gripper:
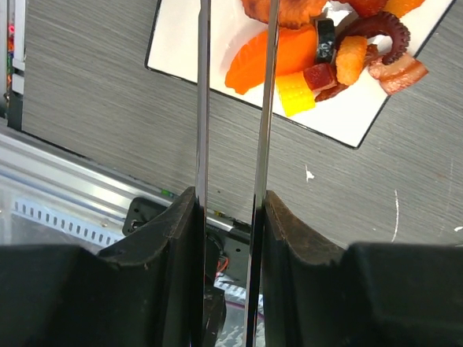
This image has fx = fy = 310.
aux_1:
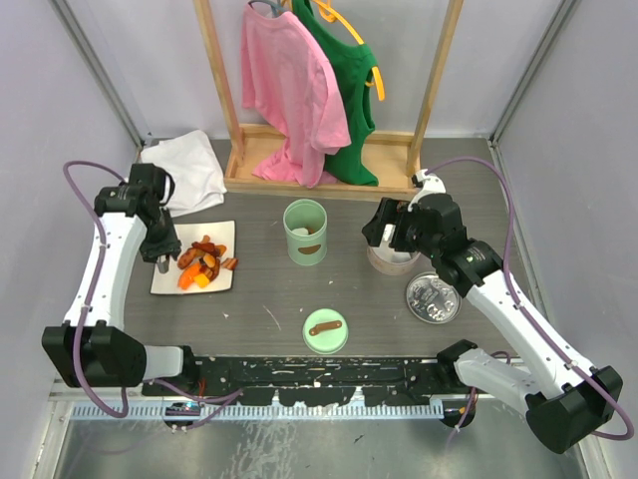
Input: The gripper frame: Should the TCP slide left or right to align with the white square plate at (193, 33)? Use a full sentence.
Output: To line up with the white square plate at (193, 33), the gripper must shift left.
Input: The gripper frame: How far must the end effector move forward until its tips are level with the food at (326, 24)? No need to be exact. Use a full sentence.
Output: The forward offset of the food at (326, 24) from the gripper's fingertips along the tool axis is 140mm.
